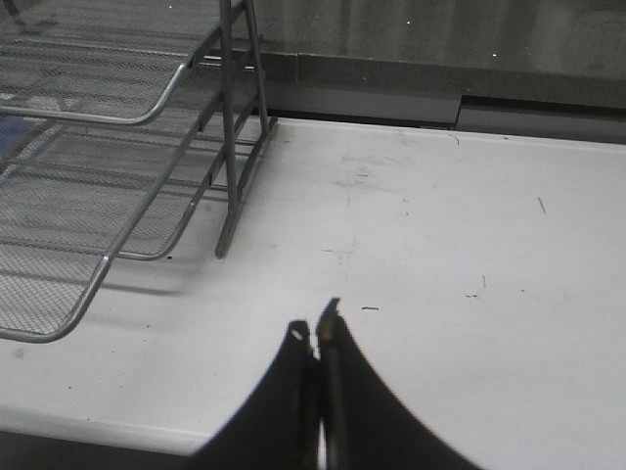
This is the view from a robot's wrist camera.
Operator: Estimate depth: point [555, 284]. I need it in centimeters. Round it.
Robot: Around 46 cm.
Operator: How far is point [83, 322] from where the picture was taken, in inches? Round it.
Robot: Around 16 in.
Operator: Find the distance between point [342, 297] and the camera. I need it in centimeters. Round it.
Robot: Around 44 cm.
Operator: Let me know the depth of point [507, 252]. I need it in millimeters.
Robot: Around 493 mm.
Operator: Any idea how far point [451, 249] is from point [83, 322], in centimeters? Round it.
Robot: Around 35 cm.
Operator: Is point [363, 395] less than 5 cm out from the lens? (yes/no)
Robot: No.
